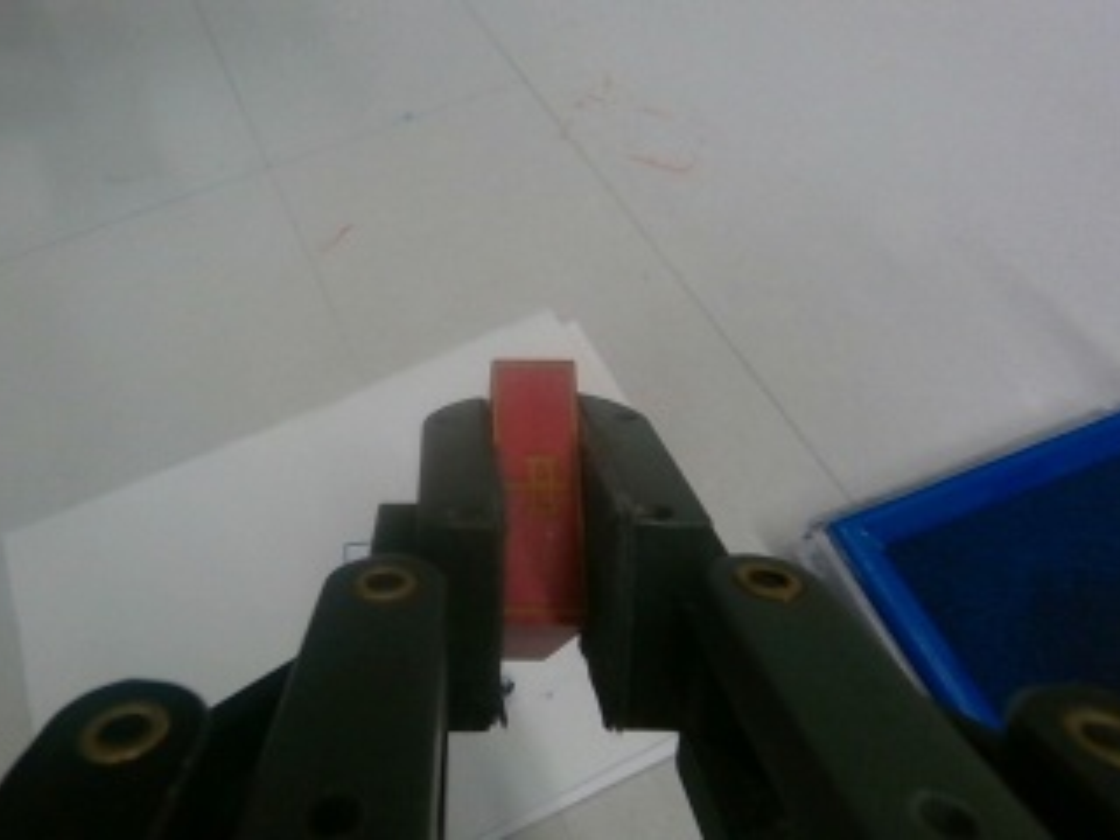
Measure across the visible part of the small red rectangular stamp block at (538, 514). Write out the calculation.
Real span ≈ 3.9 cm
Edge pixels: (533, 360), (544, 654)
Span in pixels = √((544 − 533)² + (654 − 360)²) = 294 px
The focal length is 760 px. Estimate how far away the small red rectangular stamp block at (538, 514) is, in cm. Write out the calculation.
Distance from the camera = focal length × real span / span in pixels = 760 × 3.9 / 294 = 10.1 cm
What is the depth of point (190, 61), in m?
0.279
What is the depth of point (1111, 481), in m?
0.158
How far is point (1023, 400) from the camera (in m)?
0.186
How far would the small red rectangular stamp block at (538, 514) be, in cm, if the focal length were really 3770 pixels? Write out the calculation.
Distance from the camera = focal length × real span / span in pixels = 3770 × 3.9 / 294 = 50.0 cm
